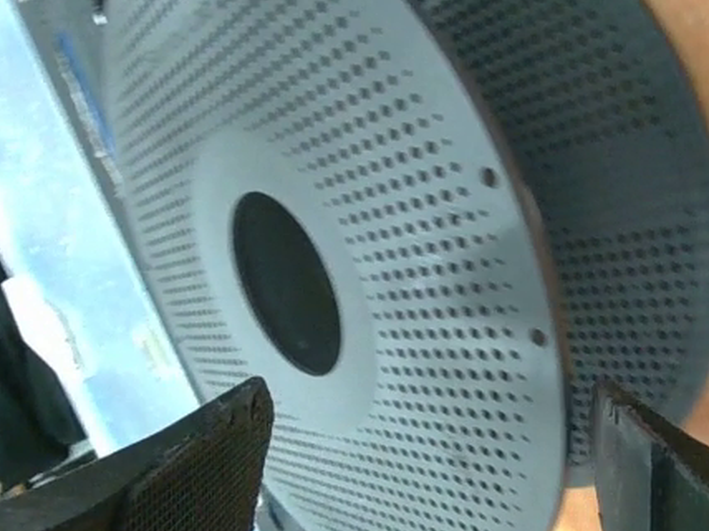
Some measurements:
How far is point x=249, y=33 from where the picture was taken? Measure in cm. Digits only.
17.0
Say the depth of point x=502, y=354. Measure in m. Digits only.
0.136
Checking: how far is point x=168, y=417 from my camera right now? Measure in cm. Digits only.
59.4
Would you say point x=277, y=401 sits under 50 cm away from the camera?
Yes
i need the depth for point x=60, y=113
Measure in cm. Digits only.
51.2
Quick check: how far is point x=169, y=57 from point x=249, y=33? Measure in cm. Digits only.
4.4
